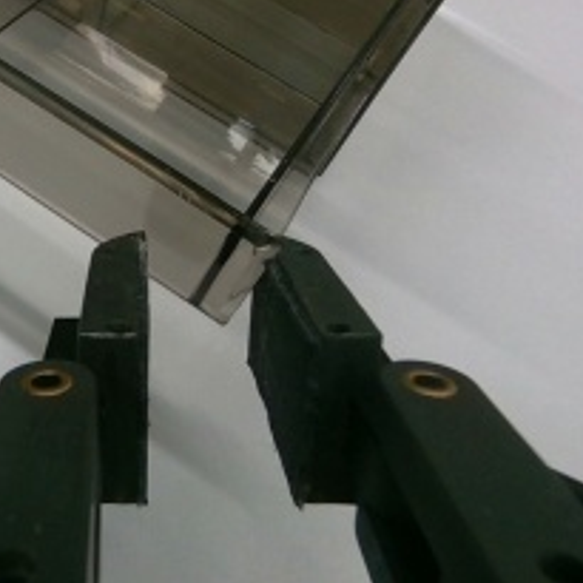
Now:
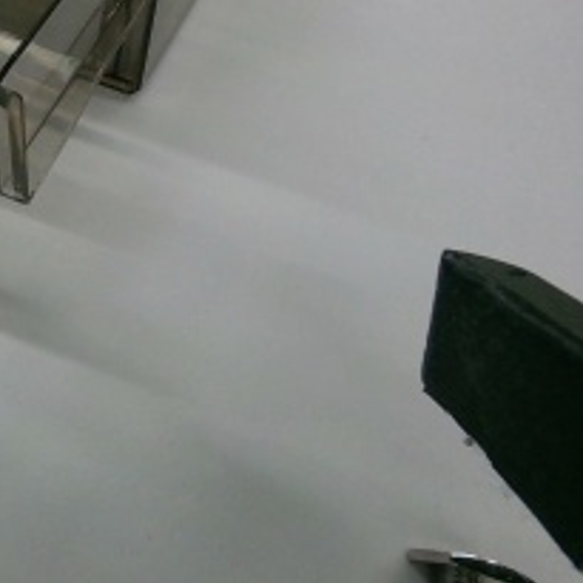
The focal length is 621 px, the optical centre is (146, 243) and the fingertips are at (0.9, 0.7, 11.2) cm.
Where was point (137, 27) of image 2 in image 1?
[349, 121]
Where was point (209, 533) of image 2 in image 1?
out of view
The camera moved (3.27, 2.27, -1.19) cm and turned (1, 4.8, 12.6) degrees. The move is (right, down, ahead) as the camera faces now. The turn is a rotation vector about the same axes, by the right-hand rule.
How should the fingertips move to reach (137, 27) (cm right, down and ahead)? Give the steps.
Same point in image 1: (349, 121)
Lens distortion: small
With the camera's turn undone = (349, 121) rotated by (-1, -4.8, -12.6) degrees = (263, 100)
Shift in x = 263 - 137 = 126 px
Pixels from centre = 263 - 146 = 117 px
Depth = (focal length · move right - pixels from centre · move ahead) / shift = (621 · 3.27 - 117 · (-1.19)) / 126 = (2030.67 - (-139.23)) / 126 = 2169.9 / 126 = 17.2 cm
Right of the camera = (x - centre x) · depth / focal length = (137 - 146) · 17.2 / 621 = -0.2 cm
Down from the camera = (y - centre y) · depth / focal length = (27 - 243) · 17.2 / 621 = -6.0 cm
Offset = (right, down, depth) - fingertips = (-0.2, -6.0, 17.2) - (0.9, 0.7, 11.2) = (-1.1, -6.7, 6.0) cm
Between the fingers? no
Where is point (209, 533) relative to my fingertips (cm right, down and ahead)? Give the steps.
Same point in image 1: out of view, so can't triangulate
Depth ≈ 12.0 cm
Right of the camera = (x - centre x) · depth / focal length = (209 - 146) · 12.0 / 621 = 1.2 cm
Down from the camera = (y - centre y) · depth / focal length = (533 - 243) · 12.0 / 621 = 5.6 cm
Offset = (right, down, depth) - fingertips = (1.2, 5.6, 12.0) - (0.9, 0.7, 11.2) = (0.3, 4.9, 0.8) cm
Between the fingers? no
